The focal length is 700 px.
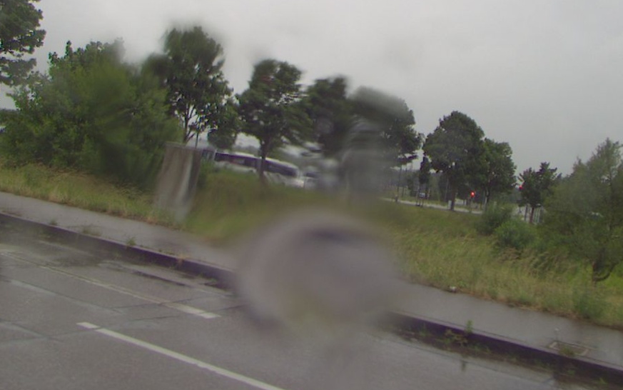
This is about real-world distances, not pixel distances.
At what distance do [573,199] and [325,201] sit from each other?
2770 cm

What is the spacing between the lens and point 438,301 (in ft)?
29.9

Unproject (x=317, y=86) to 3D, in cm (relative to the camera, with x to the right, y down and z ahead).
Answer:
(51, -931, 6255)

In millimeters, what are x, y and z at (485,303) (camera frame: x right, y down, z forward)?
(2311, 1390, 9526)

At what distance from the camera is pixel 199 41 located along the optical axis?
4888cm

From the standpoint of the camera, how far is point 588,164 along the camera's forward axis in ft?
119

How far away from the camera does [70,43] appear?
139ft

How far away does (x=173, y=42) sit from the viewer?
47045mm

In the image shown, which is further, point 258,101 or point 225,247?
point 258,101

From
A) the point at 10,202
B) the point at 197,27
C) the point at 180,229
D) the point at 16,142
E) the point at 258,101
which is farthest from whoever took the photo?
the point at 258,101

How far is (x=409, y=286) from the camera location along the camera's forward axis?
9959 millimetres

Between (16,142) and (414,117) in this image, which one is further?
(414,117)

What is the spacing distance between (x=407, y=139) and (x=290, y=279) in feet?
202

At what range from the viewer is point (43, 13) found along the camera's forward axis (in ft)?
113

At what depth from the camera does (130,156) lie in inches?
1152

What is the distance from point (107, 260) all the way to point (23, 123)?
2044cm

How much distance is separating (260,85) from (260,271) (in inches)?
1825

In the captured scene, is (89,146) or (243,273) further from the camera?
(89,146)

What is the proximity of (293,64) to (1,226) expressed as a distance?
148ft

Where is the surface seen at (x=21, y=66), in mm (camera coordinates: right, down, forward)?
(-15141, -6474, 36140)

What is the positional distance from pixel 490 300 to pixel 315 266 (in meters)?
2.57

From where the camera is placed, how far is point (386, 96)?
2701 inches

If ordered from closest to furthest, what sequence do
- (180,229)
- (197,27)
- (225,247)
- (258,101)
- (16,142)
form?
1. (225,247)
2. (180,229)
3. (16,142)
4. (197,27)
5. (258,101)
